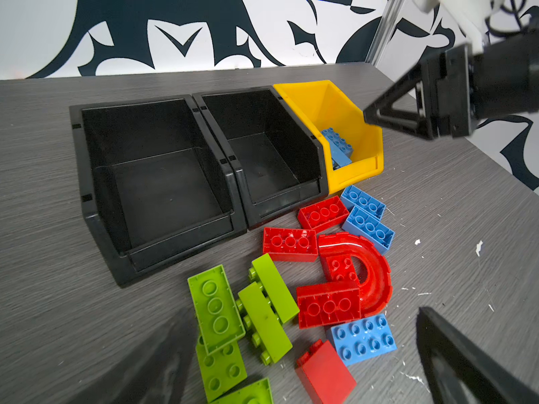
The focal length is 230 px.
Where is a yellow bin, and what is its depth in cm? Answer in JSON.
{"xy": [316, 100], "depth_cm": 43.0}
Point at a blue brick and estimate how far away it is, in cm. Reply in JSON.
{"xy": [361, 340], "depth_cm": 22.6}
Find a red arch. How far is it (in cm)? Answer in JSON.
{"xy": [341, 243], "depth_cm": 29.1}
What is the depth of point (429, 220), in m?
0.38
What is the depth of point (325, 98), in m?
0.42
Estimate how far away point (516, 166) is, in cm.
56.7
